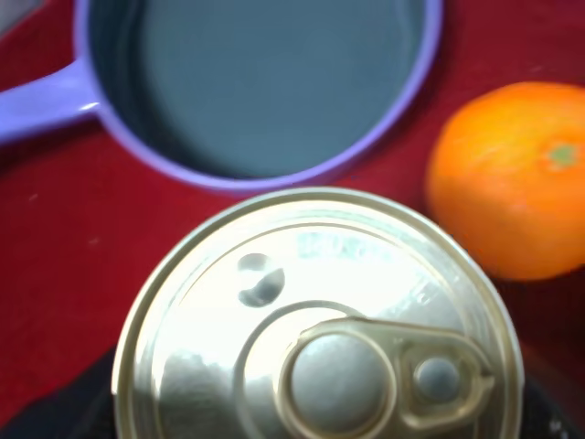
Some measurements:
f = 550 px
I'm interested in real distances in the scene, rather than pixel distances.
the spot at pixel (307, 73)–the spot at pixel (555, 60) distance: 11.0cm.
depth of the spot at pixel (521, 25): 25.3cm.
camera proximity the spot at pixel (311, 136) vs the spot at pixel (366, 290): The spot at pixel (366, 290).
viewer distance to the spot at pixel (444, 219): 21.1cm.
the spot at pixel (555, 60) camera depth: 24.9cm.
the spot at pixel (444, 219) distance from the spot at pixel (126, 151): 14.5cm.
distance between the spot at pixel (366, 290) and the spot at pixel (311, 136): 16.2cm.
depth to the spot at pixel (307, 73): 25.5cm.
